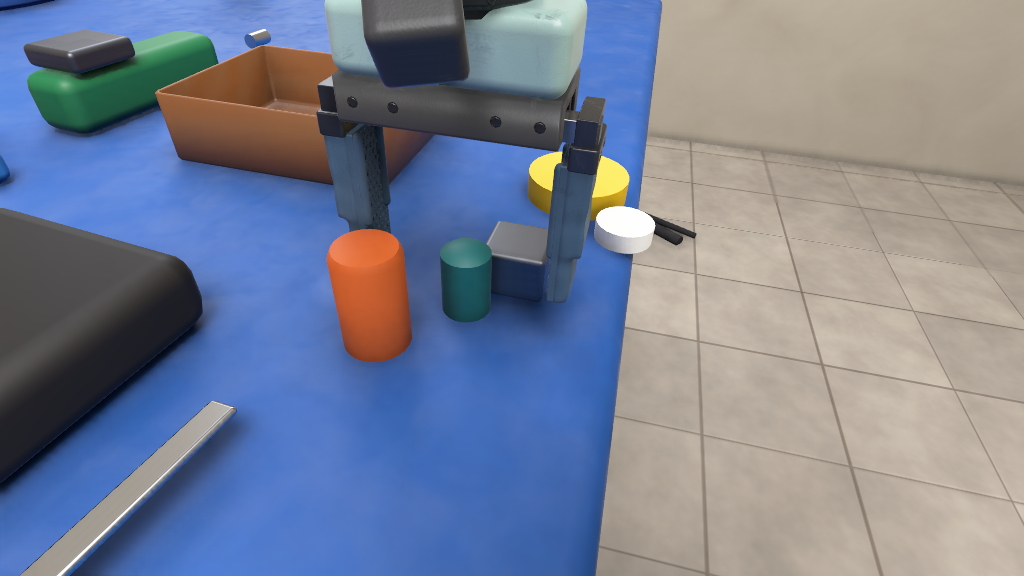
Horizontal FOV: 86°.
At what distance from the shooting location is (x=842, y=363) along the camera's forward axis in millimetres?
1374

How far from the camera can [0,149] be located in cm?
44.8

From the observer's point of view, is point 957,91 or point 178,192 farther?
point 957,91

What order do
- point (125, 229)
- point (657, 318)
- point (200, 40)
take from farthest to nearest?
point (657, 318) → point (200, 40) → point (125, 229)

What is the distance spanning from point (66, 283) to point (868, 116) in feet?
8.575

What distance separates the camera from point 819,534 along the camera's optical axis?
1.020m

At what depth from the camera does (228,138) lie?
0.420 meters

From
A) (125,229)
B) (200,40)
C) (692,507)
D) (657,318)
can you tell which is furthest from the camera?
(657,318)

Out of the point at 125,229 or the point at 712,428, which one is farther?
the point at 712,428

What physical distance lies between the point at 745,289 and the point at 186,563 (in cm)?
160.9

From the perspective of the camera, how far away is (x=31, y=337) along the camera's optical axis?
22.4 cm

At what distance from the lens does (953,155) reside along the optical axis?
2.198 meters

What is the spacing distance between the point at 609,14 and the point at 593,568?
0.914 metres

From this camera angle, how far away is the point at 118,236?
359 mm

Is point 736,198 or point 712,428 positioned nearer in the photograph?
point 712,428

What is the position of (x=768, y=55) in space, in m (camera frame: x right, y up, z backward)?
(0.998, 0.905, -2.139)

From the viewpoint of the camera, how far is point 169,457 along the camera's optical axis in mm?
212

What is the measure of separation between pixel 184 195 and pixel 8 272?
0.160 metres

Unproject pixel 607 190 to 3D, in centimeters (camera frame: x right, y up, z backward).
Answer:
(6.9, 7.0, -39.7)

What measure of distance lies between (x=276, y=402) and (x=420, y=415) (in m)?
0.069

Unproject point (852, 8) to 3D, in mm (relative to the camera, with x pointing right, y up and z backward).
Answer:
(1230, 1010, -1986)

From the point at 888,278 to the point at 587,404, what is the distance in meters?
1.788

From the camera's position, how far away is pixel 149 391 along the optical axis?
0.261 meters
